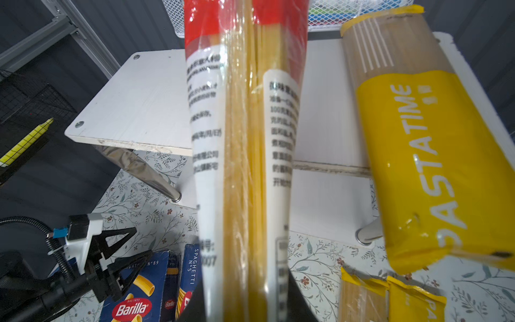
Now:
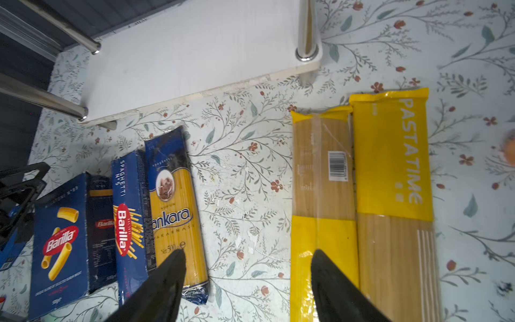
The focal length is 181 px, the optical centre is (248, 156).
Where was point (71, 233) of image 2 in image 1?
[144, 305]
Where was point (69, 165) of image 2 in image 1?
[137, 222]
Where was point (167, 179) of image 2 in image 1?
hidden
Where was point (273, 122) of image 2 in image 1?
[324, 266]
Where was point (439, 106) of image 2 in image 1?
[453, 314]
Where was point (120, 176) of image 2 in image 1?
[193, 263]
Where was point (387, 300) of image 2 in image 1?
out of view
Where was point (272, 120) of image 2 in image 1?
[324, 264]
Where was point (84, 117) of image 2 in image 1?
[177, 200]
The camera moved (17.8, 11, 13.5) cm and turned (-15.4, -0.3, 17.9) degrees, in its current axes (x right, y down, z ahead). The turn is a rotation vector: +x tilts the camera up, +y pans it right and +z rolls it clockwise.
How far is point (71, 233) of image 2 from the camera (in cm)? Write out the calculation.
Match in image 1: (144, 305)
Lens distortion: small, but non-square pixels can throw off triangulation
Estimated depth ≈ 31.4 cm
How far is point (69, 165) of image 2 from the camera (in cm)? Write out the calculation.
Match in image 1: (137, 222)
Lens distortion: small
Without the rotation = (137, 222) rotated by (15.4, 0.3, -17.9) degrees = (163, 199)
Shift in x = 163 - 69 = 94 px
Pixels from centre = 163 - 248 = -85 px
Depth = (focal length * move right - pixels from centre * move ahead) / shift = (181 * 17.8 - (-85) * 13.5) / 94 = (3221.8 - (-1147.5)) / 94 = 4369.3 / 94 = 46.5 cm
